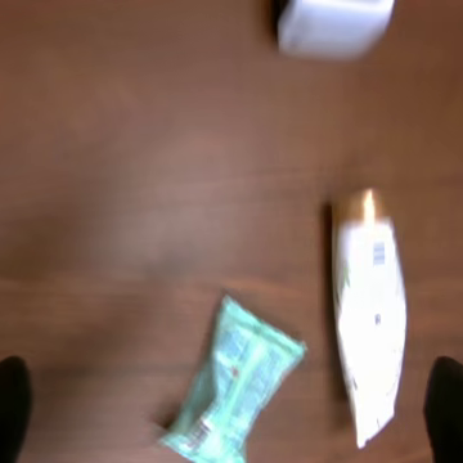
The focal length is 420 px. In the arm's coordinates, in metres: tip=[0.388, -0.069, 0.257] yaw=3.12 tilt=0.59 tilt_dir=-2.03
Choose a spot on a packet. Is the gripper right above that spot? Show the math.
Packet: at (255, 354)
Where the gripper would land: (135, 294)
Offset right in the image ≈ 0.097 m
Offset up in the image ≈ -0.049 m
Image right, in the arm's axes = (cos(yaw), sin(yaw)) = (cos(3.12), sin(3.12)) = (-1.000, 0.022)
Image up, in the arm's axes = (-sin(yaw), cos(yaw)) = (-0.022, -1.000)
Move = offset right * image right + offset up * image up = 0.097 * (-1.000, 0.022) + (-0.049) * (-0.022, -1.000) = (-0.096, 0.051) m
Goal = tip + move = (0.388, -0.069) + (-0.096, 0.051) = (0.292, -0.018) m
Distance to move = sqrt((-0.096)^2 + 0.051^2) = 0.109 m
Lined up (within 0.02 m)? 0.109 >= 0.02, so no
